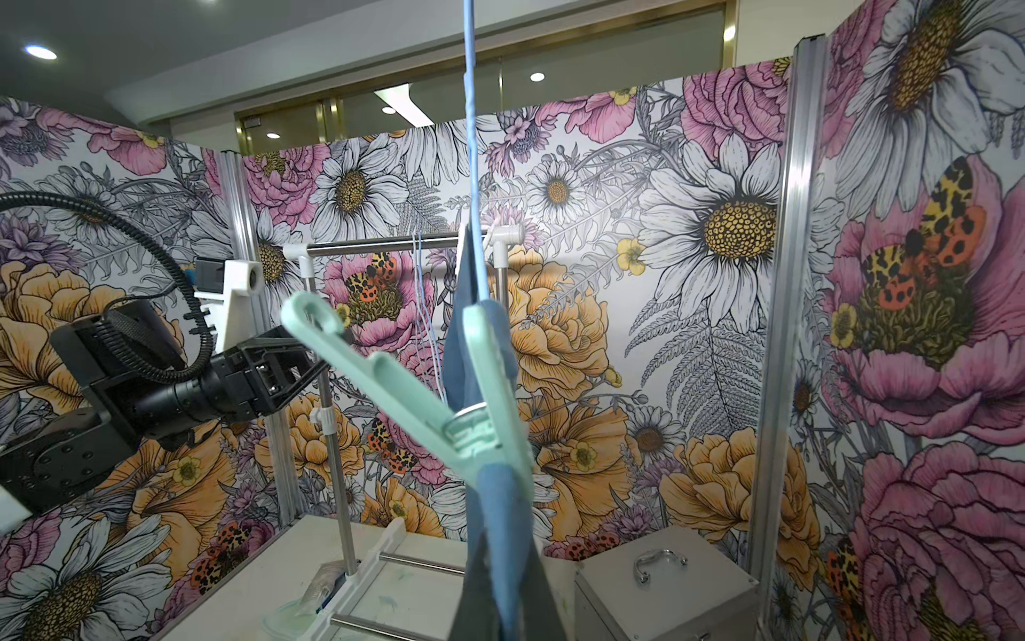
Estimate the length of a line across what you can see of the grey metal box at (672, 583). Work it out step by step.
True size ≈ 28.7 cm
Opposite edges: (575, 583), (756, 583)
Apparent size = 756 - 575 = 181 px
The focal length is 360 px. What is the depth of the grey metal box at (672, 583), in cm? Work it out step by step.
Depth = focal length · true size / apparent size = 360 · 28.7 / 181 = 57.1 cm
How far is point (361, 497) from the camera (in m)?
1.008
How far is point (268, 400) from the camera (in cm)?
33.0
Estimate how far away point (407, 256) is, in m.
0.835
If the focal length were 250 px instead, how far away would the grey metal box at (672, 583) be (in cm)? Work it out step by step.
Depth = focal length · true size / apparent size = 250 · 28.7 / 181 = 39.6 cm
